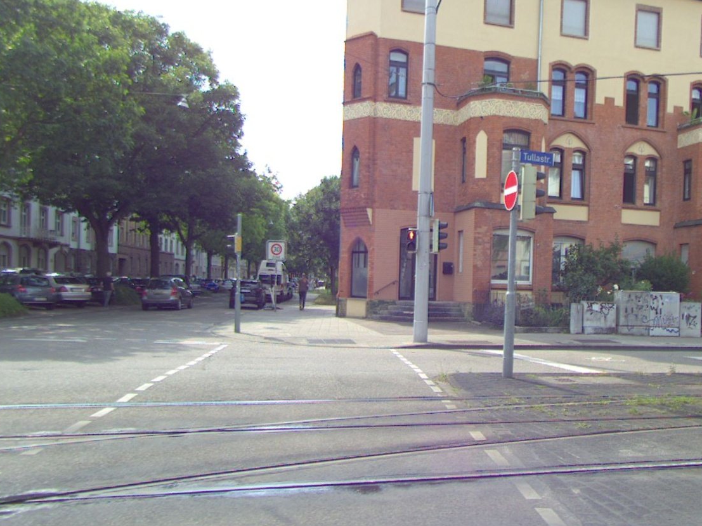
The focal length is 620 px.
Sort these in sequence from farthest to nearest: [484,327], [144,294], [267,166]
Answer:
[267,166] > [144,294] > [484,327]

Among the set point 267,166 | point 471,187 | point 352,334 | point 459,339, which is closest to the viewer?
point 459,339

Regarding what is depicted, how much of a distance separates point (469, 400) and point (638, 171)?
23449 millimetres

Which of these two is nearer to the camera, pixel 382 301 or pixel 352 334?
pixel 352 334

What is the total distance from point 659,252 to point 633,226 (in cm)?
168

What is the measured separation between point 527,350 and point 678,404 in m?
7.26

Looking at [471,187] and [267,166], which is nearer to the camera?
[471,187]

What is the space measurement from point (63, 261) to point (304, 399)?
62.6 m

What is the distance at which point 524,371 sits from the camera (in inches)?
388

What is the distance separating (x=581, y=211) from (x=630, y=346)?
1124cm

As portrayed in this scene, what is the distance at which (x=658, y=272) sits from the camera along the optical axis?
2526 centimetres

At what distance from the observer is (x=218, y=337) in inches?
629

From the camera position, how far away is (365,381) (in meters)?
8.88

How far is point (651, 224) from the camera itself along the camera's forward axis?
89.5 ft

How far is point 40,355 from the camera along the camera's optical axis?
11027 mm

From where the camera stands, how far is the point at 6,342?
12912 millimetres

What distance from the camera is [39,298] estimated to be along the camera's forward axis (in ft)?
89.8

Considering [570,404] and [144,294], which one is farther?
[144,294]

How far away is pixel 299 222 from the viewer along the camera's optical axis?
49.6 meters

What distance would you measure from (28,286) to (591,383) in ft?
81.4

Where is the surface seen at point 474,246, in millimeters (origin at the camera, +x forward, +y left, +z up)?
(23396, -4678, 601)

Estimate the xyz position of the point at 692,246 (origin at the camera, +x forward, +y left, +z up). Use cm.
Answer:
(2610, -1472, 71)

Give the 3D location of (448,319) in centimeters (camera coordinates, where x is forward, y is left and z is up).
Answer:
(2270, -359, -201)
